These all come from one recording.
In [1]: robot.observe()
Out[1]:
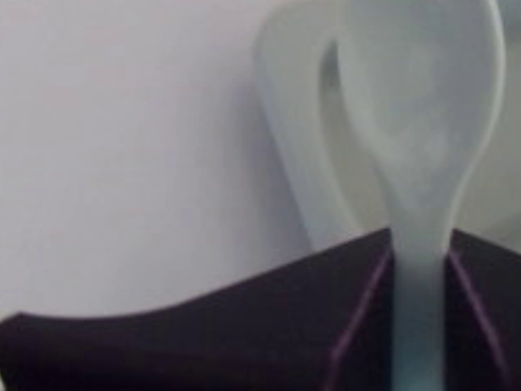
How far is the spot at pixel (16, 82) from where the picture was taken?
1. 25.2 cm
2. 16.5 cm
2
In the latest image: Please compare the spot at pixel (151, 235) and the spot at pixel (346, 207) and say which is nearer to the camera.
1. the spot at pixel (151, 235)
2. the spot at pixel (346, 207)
2
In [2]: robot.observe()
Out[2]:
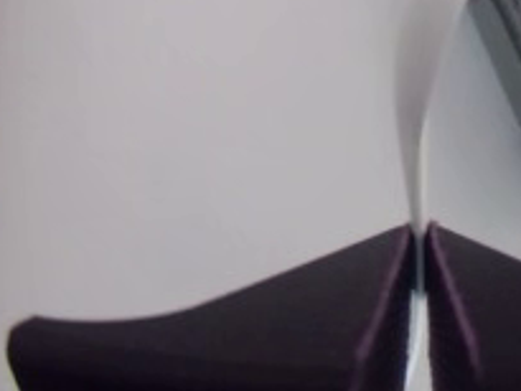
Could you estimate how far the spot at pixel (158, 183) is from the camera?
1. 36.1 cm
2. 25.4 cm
2
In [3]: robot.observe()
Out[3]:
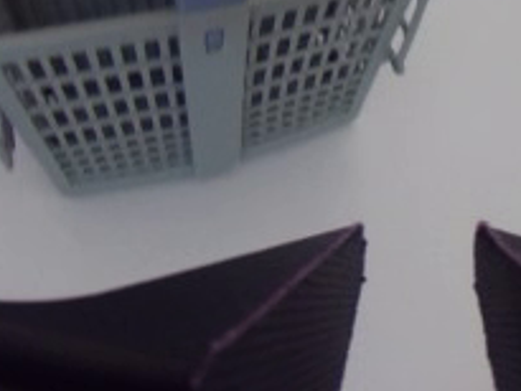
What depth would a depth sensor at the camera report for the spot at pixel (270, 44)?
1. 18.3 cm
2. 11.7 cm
1
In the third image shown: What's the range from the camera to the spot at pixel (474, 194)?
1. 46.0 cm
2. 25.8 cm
2
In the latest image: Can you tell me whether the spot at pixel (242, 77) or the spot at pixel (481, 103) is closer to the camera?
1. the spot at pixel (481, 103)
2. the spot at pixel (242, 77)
2
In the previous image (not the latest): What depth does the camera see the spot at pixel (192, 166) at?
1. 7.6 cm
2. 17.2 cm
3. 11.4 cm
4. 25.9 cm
4
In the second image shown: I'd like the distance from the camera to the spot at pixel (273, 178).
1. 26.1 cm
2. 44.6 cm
1
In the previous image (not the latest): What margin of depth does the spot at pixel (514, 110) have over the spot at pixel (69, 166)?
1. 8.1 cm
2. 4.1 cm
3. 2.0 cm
2
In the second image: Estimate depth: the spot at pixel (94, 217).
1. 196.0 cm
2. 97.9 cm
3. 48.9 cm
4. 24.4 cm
4
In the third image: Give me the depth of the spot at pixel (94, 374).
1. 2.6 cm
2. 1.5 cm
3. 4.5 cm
3
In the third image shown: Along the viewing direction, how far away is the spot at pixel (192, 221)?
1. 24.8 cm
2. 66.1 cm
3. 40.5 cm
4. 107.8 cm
1
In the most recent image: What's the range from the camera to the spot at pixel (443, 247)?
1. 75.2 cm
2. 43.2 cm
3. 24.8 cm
3
